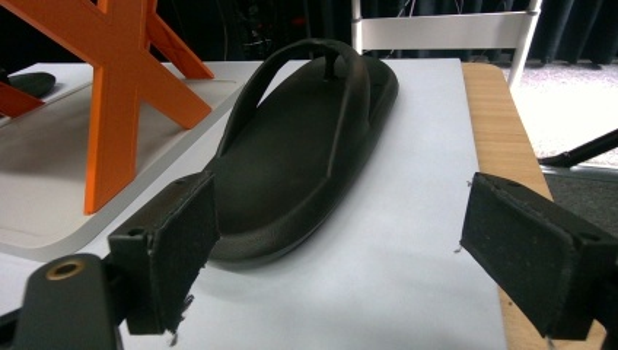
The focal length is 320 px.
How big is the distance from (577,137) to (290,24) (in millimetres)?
1381

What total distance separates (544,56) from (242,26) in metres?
1.690

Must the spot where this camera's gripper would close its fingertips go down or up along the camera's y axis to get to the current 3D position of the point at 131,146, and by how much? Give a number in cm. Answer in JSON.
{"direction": "up", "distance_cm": 2.9}

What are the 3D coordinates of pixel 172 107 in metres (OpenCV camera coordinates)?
(-0.110, -0.056, 0.257)

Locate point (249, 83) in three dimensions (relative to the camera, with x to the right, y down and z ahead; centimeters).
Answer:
(-4.6, -7.3, 25.0)

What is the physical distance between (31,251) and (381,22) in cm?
151.8

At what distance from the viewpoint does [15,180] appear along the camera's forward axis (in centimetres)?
25.3

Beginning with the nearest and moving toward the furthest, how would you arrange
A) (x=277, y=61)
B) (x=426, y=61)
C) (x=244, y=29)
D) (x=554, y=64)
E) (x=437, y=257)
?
1. (x=437, y=257)
2. (x=277, y=61)
3. (x=426, y=61)
4. (x=244, y=29)
5. (x=554, y=64)

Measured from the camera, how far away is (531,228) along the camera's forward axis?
7.3 cm

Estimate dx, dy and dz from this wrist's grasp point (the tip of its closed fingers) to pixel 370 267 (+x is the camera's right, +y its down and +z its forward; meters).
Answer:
(0.024, 0.039, 0.051)

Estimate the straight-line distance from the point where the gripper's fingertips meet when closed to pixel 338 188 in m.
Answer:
0.076

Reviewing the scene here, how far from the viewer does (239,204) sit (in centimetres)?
18.3

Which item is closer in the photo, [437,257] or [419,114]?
[437,257]

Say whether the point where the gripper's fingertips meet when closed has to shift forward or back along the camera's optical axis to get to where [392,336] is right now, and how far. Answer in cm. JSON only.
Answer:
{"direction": "forward", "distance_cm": 2.3}

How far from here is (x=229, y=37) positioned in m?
1.683

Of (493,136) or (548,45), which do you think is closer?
(493,136)

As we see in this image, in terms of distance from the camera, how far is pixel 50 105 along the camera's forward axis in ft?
1.239

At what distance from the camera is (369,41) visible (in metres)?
1.491

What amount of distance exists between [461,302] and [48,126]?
0.406 m

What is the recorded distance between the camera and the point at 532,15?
1.248 meters

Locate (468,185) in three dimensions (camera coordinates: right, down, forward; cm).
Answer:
(10.5, 0.7, 20.6)

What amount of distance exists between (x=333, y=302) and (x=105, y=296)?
4.51 inches

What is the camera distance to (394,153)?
241 millimetres

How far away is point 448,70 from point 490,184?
312 millimetres

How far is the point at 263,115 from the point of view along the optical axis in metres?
0.263

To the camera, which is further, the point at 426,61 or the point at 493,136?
the point at 426,61

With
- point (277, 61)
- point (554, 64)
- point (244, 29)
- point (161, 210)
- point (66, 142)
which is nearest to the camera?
point (161, 210)
